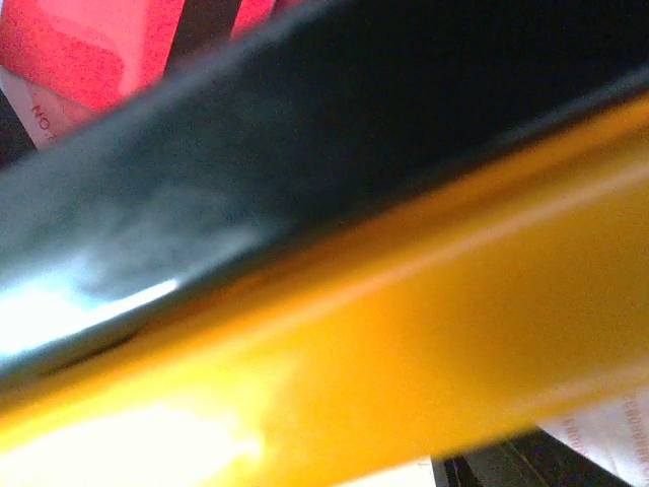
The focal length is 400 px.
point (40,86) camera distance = 9.3 cm
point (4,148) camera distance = 9.8 cm
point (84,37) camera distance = 8.9 cm
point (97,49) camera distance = 9.0 cm
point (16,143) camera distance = 9.8 cm
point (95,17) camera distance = 8.8 cm
